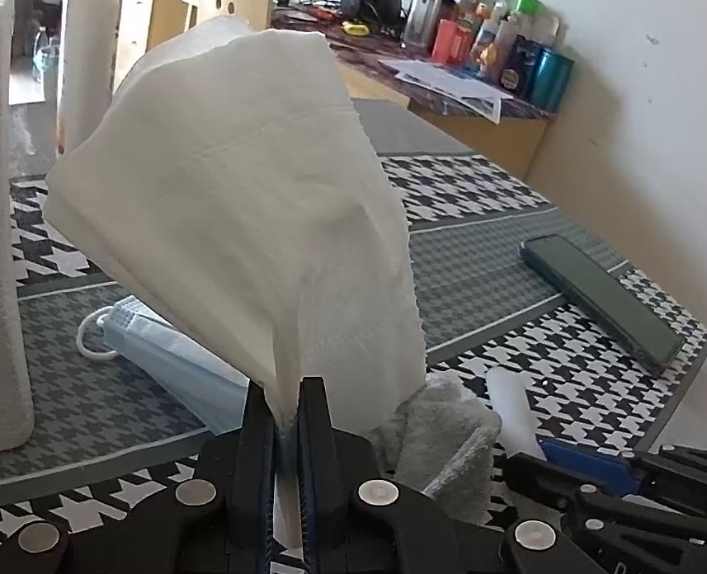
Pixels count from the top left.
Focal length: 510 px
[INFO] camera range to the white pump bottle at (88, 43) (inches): 10.3
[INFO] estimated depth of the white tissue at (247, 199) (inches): 4.1
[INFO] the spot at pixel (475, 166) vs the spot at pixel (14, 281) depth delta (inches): 17.7
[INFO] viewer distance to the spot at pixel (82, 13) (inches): 9.9
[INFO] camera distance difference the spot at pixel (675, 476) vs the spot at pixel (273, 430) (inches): 3.2
